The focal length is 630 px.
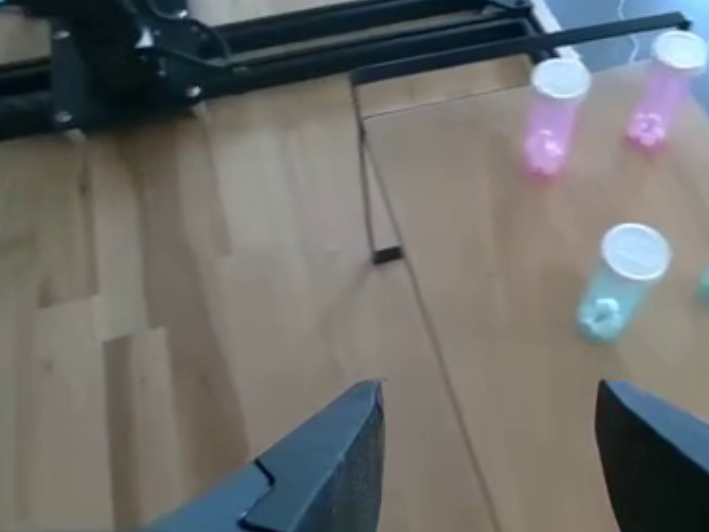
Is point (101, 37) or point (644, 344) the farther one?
point (101, 37)

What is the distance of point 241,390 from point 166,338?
0.230ft

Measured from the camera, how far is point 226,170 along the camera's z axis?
54.5 cm

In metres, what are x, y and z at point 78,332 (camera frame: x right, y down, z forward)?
(-0.195, 0.048, 0.474)

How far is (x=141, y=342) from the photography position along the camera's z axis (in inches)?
18.30

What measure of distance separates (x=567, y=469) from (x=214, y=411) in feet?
0.85

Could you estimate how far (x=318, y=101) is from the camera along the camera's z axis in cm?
58.0

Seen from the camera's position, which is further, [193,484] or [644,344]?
[193,484]

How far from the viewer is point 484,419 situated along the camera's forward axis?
264 millimetres

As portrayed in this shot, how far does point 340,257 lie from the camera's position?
48.9cm

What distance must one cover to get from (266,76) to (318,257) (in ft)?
0.65

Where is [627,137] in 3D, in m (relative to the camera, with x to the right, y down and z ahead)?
(0.154, -0.073, 0.339)

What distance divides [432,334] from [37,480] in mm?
288

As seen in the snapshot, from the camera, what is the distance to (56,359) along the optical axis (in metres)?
0.46

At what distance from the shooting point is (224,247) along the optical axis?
0.50 meters

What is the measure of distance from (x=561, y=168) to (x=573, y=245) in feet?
0.16

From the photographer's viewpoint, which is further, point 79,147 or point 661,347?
point 79,147

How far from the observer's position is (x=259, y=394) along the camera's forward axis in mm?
437

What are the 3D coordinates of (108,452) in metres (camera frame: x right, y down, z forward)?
(-0.157, 0.121, 0.424)

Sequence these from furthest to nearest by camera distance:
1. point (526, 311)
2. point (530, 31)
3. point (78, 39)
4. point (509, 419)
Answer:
point (530, 31) > point (78, 39) > point (526, 311) > point (509, 419)

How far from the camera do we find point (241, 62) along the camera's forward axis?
590 mm

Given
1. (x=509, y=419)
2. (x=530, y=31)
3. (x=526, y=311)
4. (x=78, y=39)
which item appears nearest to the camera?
(x=509, y=419)

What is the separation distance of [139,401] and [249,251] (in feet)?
0.44
